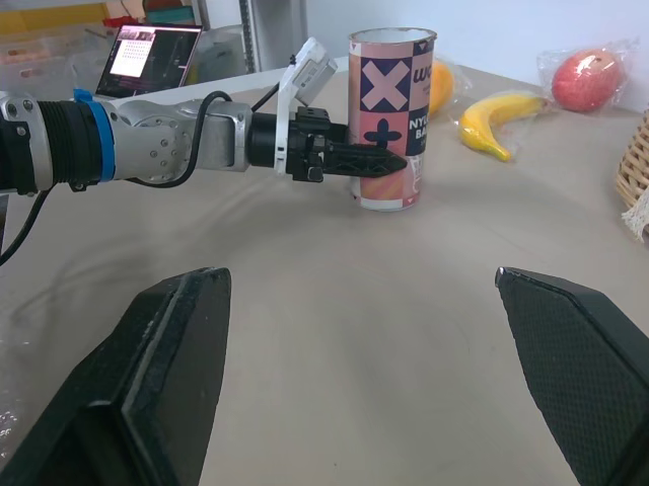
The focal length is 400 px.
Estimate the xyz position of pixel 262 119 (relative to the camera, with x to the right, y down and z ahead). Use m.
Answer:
(-0.054, -0.105, 0.336)

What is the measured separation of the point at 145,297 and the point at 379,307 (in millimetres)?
209

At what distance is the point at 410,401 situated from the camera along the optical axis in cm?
20.9

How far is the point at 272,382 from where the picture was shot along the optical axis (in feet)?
0.736

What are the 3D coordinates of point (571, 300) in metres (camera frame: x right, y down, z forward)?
(0.046, 0.011, 0.074)

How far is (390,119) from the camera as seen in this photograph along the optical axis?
326mm

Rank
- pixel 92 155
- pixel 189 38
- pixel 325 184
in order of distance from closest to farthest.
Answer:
pixel 92 155, pixel 325 184, pixel 189 38

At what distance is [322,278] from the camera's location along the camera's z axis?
0.294 meters

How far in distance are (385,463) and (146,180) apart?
26.9cm

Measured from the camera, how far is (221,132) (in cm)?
32.7

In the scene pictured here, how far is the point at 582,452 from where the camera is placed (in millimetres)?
69

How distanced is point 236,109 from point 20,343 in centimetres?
23.0

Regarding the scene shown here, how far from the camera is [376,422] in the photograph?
0.201 meters

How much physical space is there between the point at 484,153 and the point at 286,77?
0.840ft

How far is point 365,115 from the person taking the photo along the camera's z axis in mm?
330

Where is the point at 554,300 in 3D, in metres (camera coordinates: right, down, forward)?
(0.045, 0.011, 0.078)

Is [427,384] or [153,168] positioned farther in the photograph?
[153,168]

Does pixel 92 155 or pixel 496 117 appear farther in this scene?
pixel 496 117

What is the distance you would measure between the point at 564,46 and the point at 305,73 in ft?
1.549

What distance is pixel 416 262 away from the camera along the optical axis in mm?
305

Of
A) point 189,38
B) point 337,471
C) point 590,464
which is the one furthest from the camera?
point 189,38

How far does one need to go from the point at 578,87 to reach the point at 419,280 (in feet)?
1.407

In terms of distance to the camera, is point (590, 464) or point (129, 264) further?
point (129, 264)
